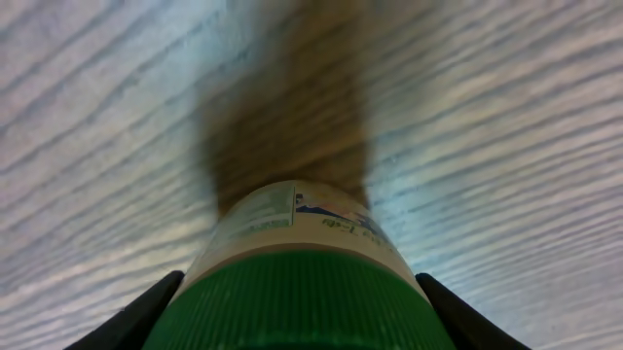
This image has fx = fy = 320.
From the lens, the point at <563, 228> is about 13.2cm away.
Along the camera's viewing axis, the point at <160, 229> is 12.8cm out.
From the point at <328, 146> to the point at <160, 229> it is 7.6cm.
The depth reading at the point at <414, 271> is 14.3cm.
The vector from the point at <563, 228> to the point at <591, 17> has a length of 8.4cm.
